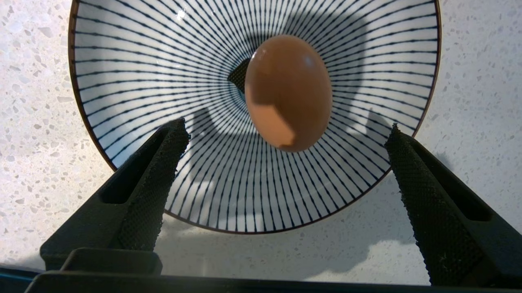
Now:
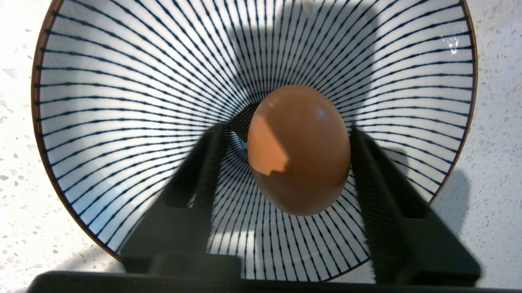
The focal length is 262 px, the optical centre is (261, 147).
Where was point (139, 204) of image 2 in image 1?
hidden
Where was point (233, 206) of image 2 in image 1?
[234, 154]
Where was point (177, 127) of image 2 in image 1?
[185, 79]
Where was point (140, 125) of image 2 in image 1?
[153, 77]
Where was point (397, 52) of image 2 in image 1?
[375, 12]
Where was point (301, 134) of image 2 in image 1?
[288, 77]
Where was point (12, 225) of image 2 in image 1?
[43, 171]
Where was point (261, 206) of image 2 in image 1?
[258, 158]
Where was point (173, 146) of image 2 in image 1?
[182, 96]
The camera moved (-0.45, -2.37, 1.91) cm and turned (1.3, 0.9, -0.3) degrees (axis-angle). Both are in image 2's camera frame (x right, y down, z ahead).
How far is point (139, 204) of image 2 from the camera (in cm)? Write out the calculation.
In image 1: hidden, so can't triangulate
Estimated depth ~ 12.5 cm
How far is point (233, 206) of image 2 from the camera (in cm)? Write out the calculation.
In image 1: (234, 154)
Lens distortion: small
With the camera's turn undone = (234, 154) rotated by (-1.3, -0.9, 0.3) degrees = (230, 160)
Parallax in y = 160 - 206 = -46 px
Pixels from centre = 160 - 147 = 13 px
Depth = (focal length * move down - pixels from centre * move ahead) / parallax = (262 * (-2.37) - 13 * 1.91) / (-46) = (-620.94 - 24.83) / (-46) = -645.77 / (-46) = 14.0 cm
